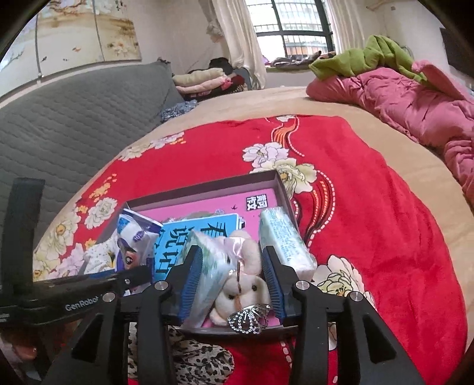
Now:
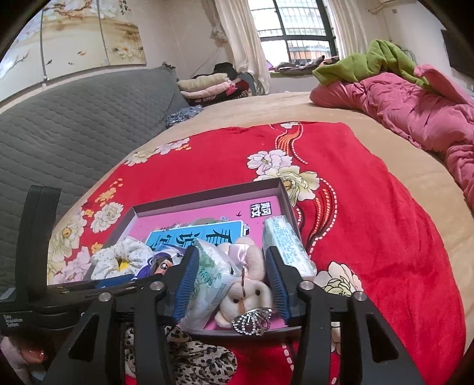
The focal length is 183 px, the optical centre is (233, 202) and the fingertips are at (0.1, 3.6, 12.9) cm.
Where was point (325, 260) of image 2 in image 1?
[325, 254]
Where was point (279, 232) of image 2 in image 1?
[276, 224]
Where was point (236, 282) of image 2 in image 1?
[231, 277]
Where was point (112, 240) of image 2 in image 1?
[105, 236]
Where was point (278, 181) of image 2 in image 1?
[274, 174]
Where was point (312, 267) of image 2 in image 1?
[312, 261]
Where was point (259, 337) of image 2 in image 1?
[257, 335]
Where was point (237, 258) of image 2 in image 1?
[232, 252]
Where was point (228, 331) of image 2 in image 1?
[224, 329]
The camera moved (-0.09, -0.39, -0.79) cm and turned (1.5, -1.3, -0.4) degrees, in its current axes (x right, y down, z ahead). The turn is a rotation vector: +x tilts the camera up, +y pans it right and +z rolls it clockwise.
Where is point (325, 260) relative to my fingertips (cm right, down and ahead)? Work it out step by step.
In image 1: (325, 254)
Lens distortion: too large to triangulate
Depth by eye ≈ 17.3 cm
Right of the camera ≈ 9.9 cm
Down from the camera ≈ 6.2 cm
From the fingertips = (right, down, depth) − fingertips = (9.9, 6.2, 17.3) − (0.1, 3.6, 12.9) = (9.8, 2.6, 4.4) cm
If I closed now, would that point be between the fingertips? no
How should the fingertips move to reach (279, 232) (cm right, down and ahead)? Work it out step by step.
In image 1: (276, 224)
Lens distortion: small
Without the rotation = (276, 224) rotated by (-1.5, 1.3, 0.4) degrees = (280, 229)
Disparity in y = 229 − 232 = -3 px, too small to triangulate
Depth by eye ≈ 15.9 cm
Right of the camera = (x − centre x) × depth ÷ focal length = (279 − 233) × 15.9 ÷ 183 = 4.0 cm
Down from the camera = (y − centre y) × depth ÷ focal length = (232 − 202) × 15.9 ÷ 183 = 2.6 cm
From the fingertips = (right, down, depth) − fingertips = (4.0, 2.6, 15.9) − (0.1, 3.6, 12.9) = (3.9, -1.0, 3.0) cm
If I closed now, would that point be between the fingertips? no
